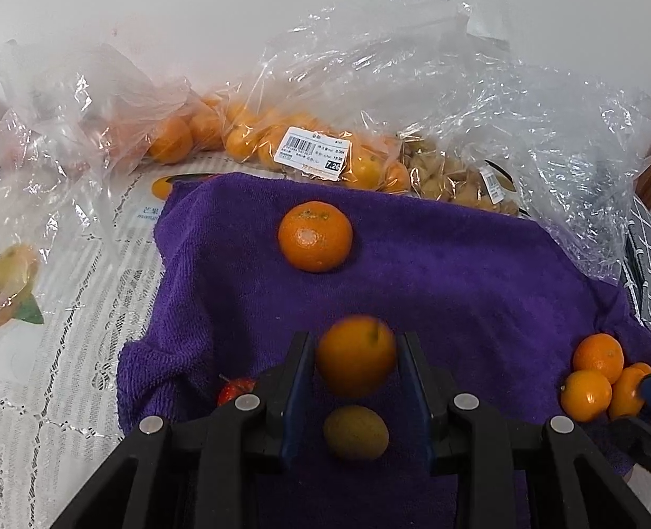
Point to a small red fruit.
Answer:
(236,388)

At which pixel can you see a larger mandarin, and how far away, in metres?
(315, 237), 0.172 metres

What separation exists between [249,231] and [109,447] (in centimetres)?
13.5

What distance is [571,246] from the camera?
0.23 m

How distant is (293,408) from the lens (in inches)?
3.04

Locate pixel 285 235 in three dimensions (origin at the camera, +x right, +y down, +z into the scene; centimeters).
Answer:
(-2.2, -1.6, 17.6)

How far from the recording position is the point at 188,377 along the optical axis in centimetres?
10.0

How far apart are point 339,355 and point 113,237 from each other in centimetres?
16.6

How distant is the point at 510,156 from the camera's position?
0.25 metres

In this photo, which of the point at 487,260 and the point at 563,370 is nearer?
the point at 563,370

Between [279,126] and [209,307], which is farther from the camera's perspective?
[279,126]

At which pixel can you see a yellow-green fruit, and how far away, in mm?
(356, 432), 108 mm

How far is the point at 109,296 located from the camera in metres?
0.15

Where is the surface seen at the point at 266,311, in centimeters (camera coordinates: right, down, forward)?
(-3.0, 2.4, 16.2)

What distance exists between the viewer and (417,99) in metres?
0.28

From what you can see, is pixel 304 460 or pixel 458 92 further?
pixel 458 92

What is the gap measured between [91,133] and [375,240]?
21.4 cm

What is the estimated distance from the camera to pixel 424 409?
7.2 cm

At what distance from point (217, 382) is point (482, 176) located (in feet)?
0.90

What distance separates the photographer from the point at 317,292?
0.18 metres

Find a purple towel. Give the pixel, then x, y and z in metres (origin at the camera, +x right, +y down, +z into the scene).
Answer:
[467, 283], at (0.099, 0.014, 0.212)
